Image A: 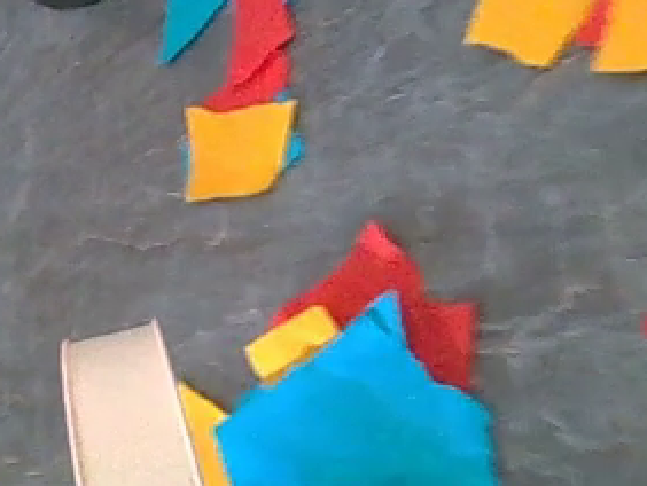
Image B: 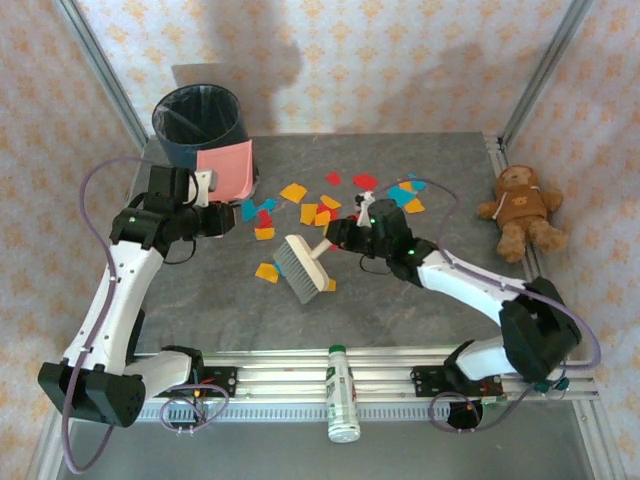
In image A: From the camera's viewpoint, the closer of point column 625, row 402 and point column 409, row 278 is point column 625, row 402.
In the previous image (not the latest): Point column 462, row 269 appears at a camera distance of 10.8 in.
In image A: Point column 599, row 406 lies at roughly 9.4 in from the camera.
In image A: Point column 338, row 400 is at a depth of 11.2 in.
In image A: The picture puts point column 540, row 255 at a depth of 10.2 in.
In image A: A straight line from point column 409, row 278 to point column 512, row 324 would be 1.4 in long.
